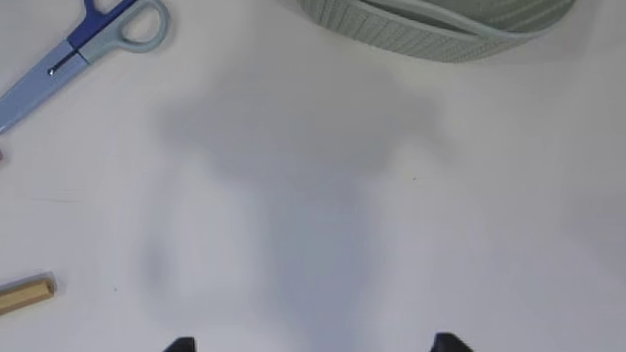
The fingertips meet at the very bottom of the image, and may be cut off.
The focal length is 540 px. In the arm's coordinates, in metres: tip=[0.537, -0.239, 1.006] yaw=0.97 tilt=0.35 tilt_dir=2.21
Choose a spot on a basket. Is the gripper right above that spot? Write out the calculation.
Basket: at (447, 27)
Where the gripper would land: (263, 244)
Offset right in the picture ≈ 0.086 m
Offset up in the picture ≈ 0.112 m
Picture right, in the arm's axes = (cos(yaw), sin(yaw)) = (cos(0.97), sin(0.97)) = (0.565, 0.825)
Picture up, in the arm's axes = (-sin(yaw), cos(yaw)) = (-0.825, 0.565)
Move = offset right × picture right + offset up × picture up = 0.086 × (0.565, 0.825) + 0.112 × (-0.825, 0.565) = (-0.044, 0.134) m
New position = tip + move = (0.537, -0.239) + (-0.044, 0.134) = (0.493, -0.105) m
Length of the move = √((-0.044)² + 0.134²) = 0.141 m
Lined up (within 0.02 m)? 0.141 ≥ 0.02, so no
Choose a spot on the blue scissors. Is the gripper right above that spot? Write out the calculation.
Blue scissors: at (77, 54)
Where the gripper would land: (263, 244)
Offset right in the picture ≈ -0.104 m
Offset up in the picture ≈ 0.109 m
Picture right, in the arm's axes = (cos(yaw), sin(yaw)) = (cos(0.97), sin(0.97)) = (0.565, 0.825)
Picture up, in the arm's axes = (-sin(yaw), cos(yaw)) = (-0.825, 0.565)
Move = offset right × picture right + offset up × picture up = -0.104 × (0.565, 0.825) + 0.109 × (-0.825, 0.565) = (-0.149, -0.024) m
New position = tip + move = (0.537, -0.239) + (-0.149, -0.024) = (0.388, -0.263) m
Length of the move = √((-0.149)² + (-0.024)²) = 0.151 m
Lined up (within 0.02 m)? 0.151 ≥ 0.02, so no
